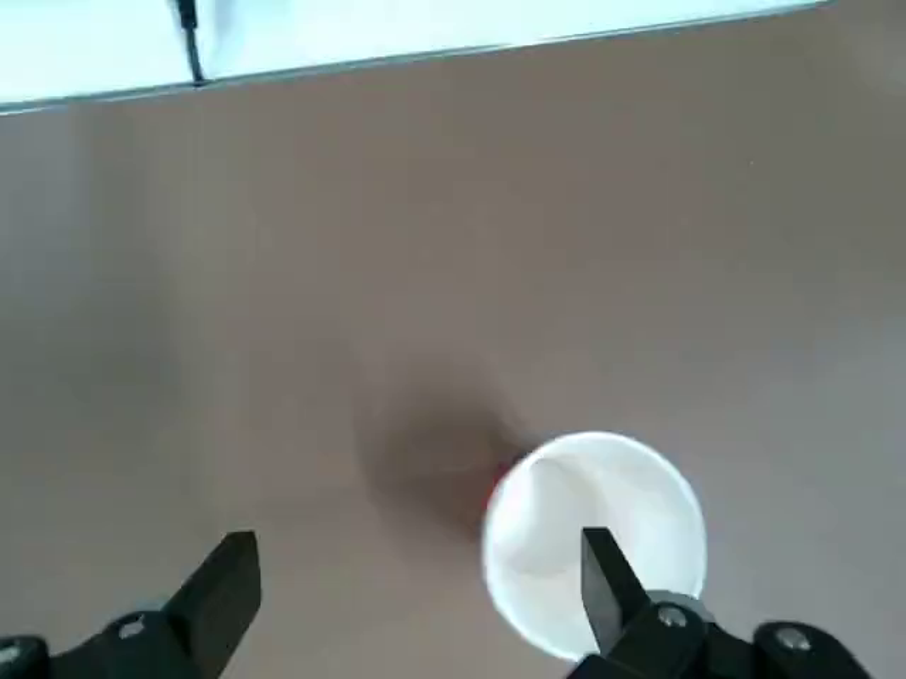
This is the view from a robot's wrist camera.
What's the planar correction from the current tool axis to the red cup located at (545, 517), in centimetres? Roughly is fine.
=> Right: 5 cm; down: 4 cm
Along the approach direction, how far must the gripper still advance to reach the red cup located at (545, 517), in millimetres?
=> About 96 mm
